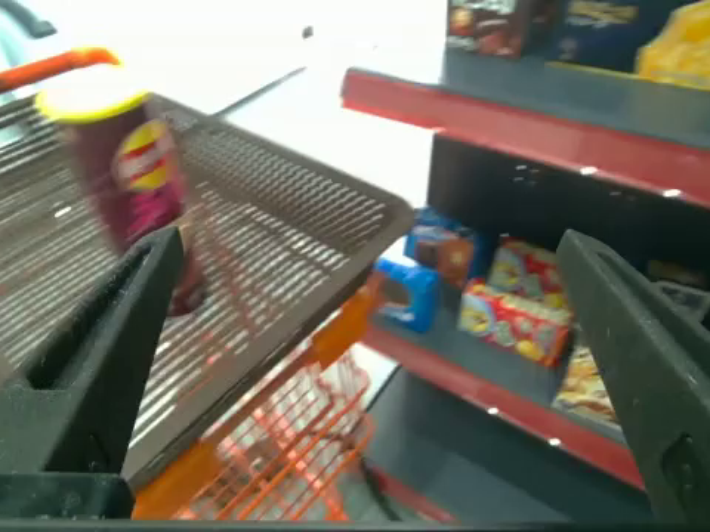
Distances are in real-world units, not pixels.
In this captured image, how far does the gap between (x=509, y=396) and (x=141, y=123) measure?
1.808ft

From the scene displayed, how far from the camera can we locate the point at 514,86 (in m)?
0.461

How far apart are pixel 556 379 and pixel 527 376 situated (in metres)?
0.038

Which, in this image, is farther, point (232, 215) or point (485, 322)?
point (485, 322)

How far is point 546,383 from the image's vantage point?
65.2 centimetres

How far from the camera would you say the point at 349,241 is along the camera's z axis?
0.434 meters

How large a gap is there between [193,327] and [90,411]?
0.333m

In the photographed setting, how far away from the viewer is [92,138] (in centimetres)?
28.6

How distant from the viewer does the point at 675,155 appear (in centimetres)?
40.0

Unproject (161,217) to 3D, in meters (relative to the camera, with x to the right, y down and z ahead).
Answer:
(-0.138, -0.034, 0.342)

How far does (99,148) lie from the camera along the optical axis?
0.291 m

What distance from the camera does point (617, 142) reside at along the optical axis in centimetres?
41.3

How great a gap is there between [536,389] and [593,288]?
588 millimetres

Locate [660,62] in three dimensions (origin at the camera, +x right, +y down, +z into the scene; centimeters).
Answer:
(28.9, -19.3, 47.1)

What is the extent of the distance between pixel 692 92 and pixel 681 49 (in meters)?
0.041

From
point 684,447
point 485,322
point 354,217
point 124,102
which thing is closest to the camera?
point 684,447

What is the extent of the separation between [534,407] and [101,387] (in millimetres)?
634

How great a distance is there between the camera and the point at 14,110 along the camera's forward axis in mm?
524

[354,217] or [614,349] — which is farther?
[354,217]

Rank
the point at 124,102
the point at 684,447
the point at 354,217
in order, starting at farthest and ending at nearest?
the point at 354,217, the point at 124,102, the point at 684,447

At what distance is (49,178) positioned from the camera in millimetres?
522

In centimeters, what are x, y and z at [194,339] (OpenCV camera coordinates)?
(-13.1, 6.0, 38.9)
